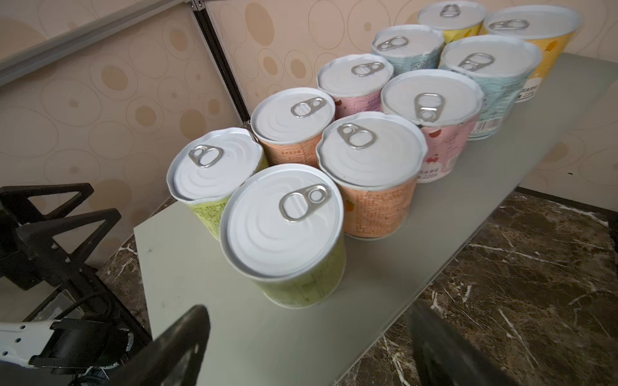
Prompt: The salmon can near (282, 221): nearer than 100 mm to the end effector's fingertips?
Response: yes

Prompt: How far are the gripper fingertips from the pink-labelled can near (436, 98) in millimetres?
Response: 175 mm

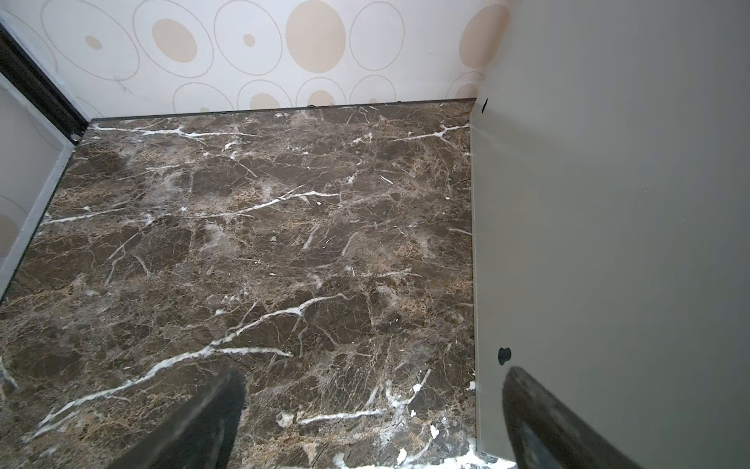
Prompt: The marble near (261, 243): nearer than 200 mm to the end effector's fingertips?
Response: no

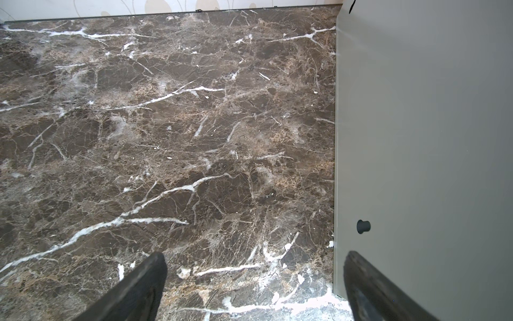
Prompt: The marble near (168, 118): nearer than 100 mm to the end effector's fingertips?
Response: no

